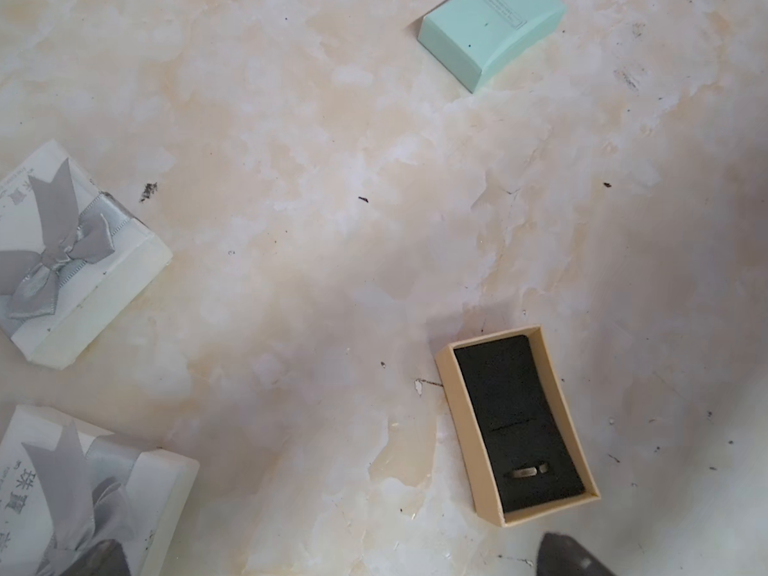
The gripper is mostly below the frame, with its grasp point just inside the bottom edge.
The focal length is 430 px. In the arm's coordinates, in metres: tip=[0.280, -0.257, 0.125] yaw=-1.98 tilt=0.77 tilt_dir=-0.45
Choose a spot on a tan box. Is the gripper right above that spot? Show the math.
Tan box: at (526, 422)
Going straight down, the gripper lands at: (319, 511)
Error right in the image ≈ 0.098 m
Error up in the image ≈ 0.037 m
Image right, in the arm's axes = (cos(yaw), sin(yaw)) = (cos(-1.98), sin(-1.98)) = (-0.398, -0.917)
Image up, in the arm's axes = (-sin(yaw), cos(yaw)) = (0.917, -0.398)
Move = error right · image right + error up · image up = 0.098 · (-0.398, -0.917) + 0.037 · (0.917, -0.398) = (-0.005, -0.105) m
Target = tip + move = (0.280, -0.257) + (-0.005, -0.105) = (0.275, -0.362) m
Distance to move = √((-0.005)² + (-0.105)²) = 0.105 m
Lined up (within 0.02 m)? 0.105 ≥ 0.02, so no
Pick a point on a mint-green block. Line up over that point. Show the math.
Mint-green block: at (505, 12)
Going straight down, the gripper lands at: (319, 511)
Error right in the image ≈ 0.113 m
Error up in the image ≈ 0.269 m
Image right, in the arm's axes = (cos(yaw), sin(yaw)) = (cos(-1.98), sin(-1.98)) = (-0.398, -0.917)
Image up, in the arm's axes = (-sin(yaw), cos(yaw)) = (0.917, -0.398)
Move = error right · image right + error up · image up = 0.113 · (-0.398, -0.917) + 0.269 · (0.917, -0.398) = (0.202, -0.211) m
Target = tip + move = (0.280, -0.257) + (0.202, -0.211) = (0.482, -0.468) m
Distance to move = √(0.202² + (-0.211)²) = 0.292 m
Lined up before the move (within 0.02 m)? 0.292 ≥ 0.02, so no
